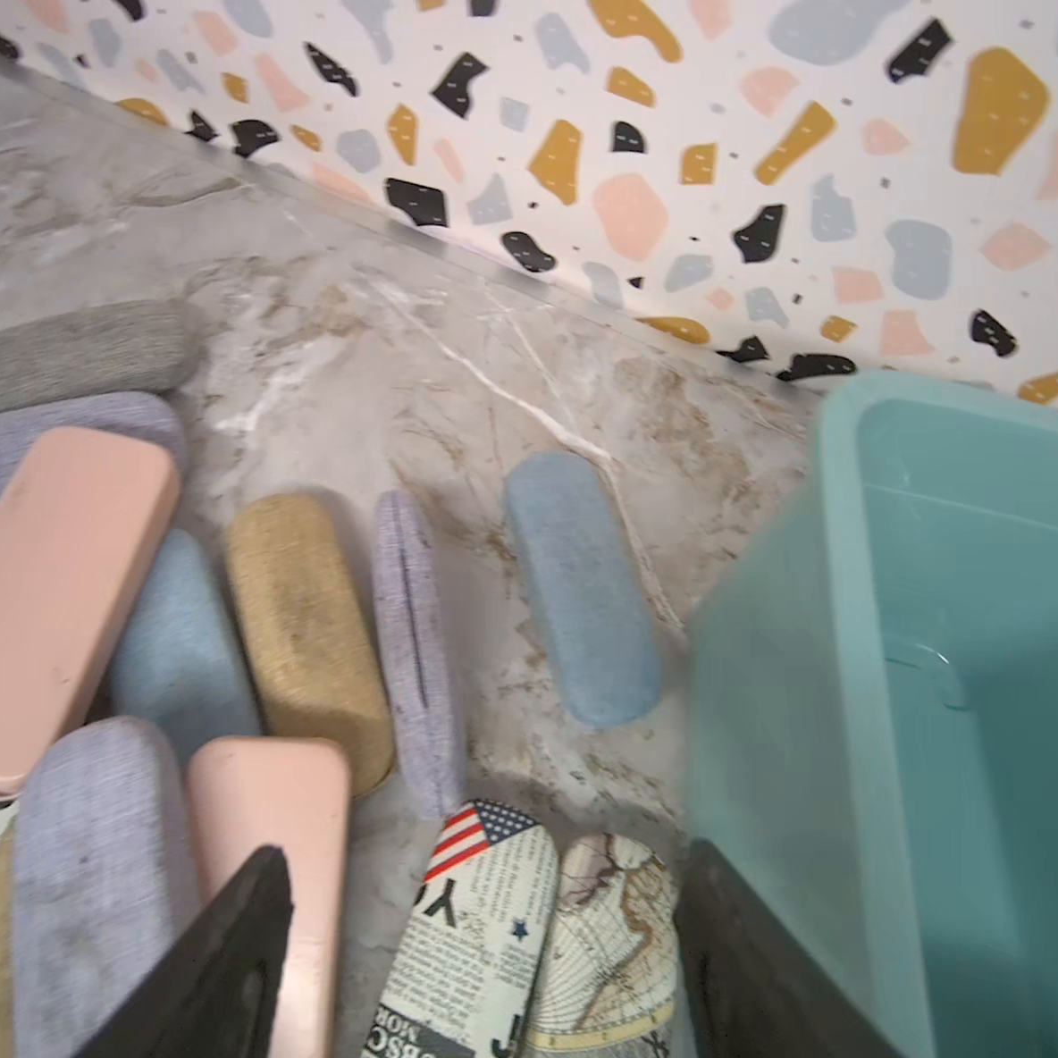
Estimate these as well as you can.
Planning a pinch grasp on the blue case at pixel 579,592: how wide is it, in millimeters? Somewhere near 66 millimeters.
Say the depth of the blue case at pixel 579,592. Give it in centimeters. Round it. Estimated at 33 centimeters.
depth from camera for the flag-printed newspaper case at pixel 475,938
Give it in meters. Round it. The depth is 0.26 meters.
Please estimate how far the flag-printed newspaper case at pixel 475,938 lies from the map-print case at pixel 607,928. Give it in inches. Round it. I'd say 2 inches.
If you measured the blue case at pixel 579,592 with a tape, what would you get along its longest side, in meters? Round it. 0.16 meters end to end.
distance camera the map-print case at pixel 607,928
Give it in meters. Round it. The map-print case at pixel 607,928 sits about 0.27 meters away.
